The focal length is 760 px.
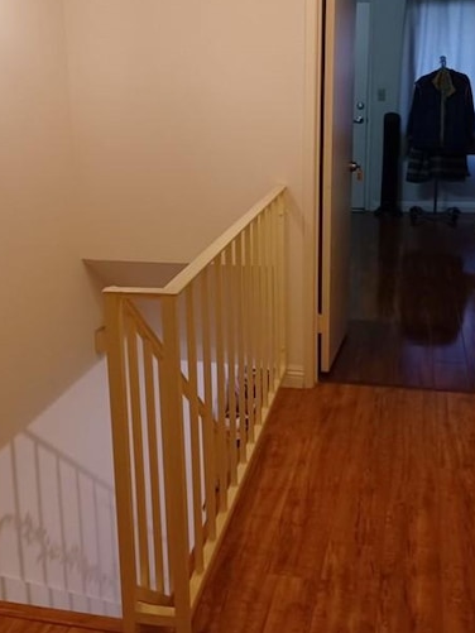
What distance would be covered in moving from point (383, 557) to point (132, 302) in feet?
3.98

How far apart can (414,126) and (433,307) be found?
295cm

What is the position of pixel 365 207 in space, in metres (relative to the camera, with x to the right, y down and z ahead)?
(1.33, -1.13, 7.95)

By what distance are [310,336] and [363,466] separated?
860 millimetres

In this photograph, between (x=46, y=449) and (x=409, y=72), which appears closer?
(x=46, y=449)

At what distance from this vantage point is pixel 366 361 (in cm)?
406

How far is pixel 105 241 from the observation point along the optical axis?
3.87 metres

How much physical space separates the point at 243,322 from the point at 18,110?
136cm

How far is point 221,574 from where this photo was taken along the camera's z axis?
2.38m

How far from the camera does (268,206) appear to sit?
125 inches

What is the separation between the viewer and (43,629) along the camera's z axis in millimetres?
2118

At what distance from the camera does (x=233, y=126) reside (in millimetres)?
3512

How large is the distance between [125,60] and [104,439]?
1.93m

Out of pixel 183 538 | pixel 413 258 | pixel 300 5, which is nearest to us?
pixel 183 538

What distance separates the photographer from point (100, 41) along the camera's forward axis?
3.55m

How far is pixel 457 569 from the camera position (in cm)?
240

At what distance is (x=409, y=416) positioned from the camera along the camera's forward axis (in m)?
3.43

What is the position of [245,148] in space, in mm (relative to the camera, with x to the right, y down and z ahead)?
(37, -780, 3525)

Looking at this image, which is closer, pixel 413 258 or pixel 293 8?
pixel 293 8

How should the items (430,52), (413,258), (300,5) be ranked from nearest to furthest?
(300,5) → (413,258) → (430,52)

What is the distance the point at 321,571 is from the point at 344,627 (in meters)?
0.25

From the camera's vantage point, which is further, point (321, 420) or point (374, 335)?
point (374, 335)

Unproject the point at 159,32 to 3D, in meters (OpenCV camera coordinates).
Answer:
(-0.36, -1.31, 3.47)
